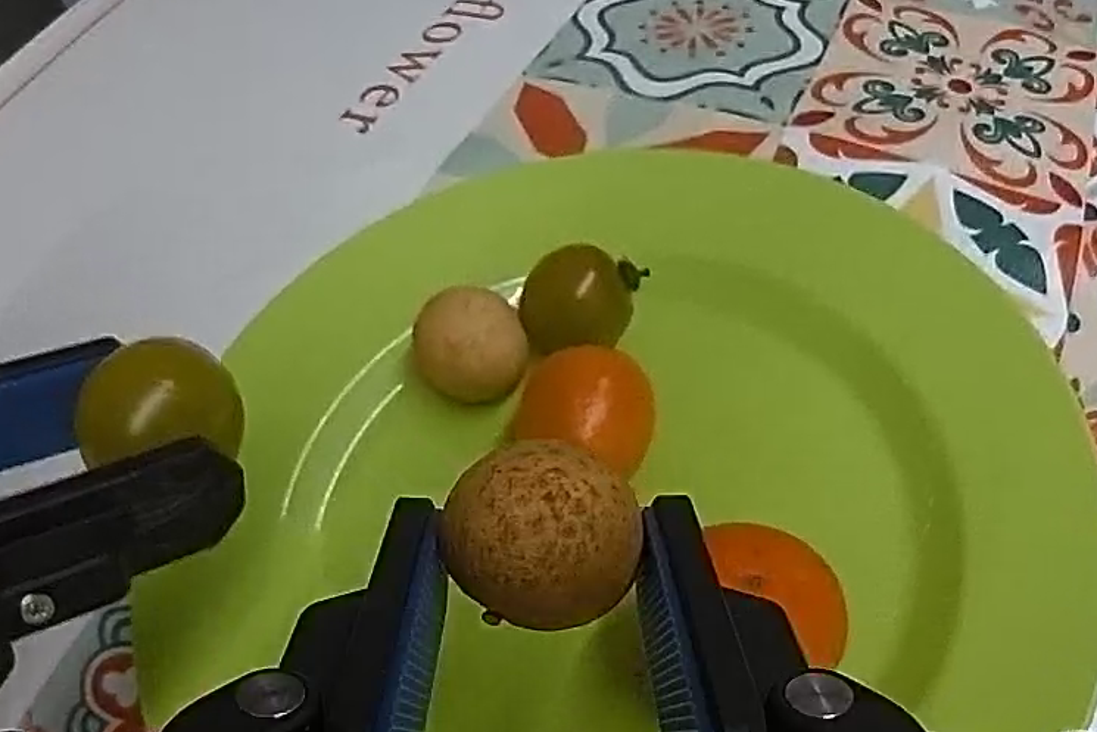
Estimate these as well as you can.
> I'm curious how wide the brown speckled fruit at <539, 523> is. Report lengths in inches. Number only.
0.9
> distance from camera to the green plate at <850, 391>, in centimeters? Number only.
20.4
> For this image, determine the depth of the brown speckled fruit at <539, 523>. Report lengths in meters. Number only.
0.103
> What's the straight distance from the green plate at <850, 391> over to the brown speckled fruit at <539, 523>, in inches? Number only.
4.9
